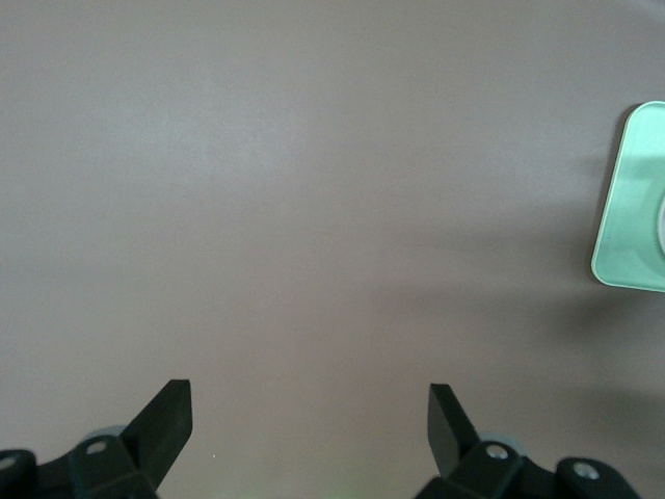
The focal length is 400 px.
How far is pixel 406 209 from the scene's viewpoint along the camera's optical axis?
1.962ft

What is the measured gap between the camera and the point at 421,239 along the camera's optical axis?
605 mm

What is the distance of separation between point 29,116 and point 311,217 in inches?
17.13

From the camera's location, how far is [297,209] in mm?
600

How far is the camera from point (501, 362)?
63.6 cm

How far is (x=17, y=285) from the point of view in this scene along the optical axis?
24.62 inches

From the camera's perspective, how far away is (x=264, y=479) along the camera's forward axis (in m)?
0.678

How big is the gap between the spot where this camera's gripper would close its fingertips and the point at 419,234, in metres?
0.469

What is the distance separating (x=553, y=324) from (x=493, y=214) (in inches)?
7.94

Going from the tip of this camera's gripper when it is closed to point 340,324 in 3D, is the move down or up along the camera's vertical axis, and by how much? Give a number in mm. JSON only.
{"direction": "down", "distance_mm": 48}

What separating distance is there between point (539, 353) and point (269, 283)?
1.442ft

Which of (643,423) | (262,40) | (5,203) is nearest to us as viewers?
(262,40)

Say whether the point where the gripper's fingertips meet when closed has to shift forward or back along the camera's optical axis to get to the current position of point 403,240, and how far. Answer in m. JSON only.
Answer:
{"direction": "forward", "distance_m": 0.441}

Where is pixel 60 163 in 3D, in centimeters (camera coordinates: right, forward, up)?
(-40.8, 59.3, 13.4)

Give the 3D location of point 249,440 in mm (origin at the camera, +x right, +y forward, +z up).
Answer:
(-143, 666, -309)

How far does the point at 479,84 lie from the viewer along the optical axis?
1.862 ft

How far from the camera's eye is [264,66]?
567mm

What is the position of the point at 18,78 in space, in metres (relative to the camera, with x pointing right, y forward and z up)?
(-0.455, 0.573, 0.251)

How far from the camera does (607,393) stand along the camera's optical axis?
0.643 m

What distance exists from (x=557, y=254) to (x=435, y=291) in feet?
0.628

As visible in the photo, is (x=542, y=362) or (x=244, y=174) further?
(x=542, y=362)

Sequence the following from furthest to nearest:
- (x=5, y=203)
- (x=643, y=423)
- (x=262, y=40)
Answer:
1. (x=643, y=423)
2. (x=5, y=203)
3. (x=262, y=40)

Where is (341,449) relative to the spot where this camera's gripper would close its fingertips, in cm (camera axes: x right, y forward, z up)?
(2.0, 50.1, -26.3)

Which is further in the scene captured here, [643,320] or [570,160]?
[643,320]

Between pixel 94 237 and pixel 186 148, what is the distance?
0.201 meters

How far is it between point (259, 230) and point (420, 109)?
293 millimetres

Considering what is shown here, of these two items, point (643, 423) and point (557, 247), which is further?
point (643, 423)
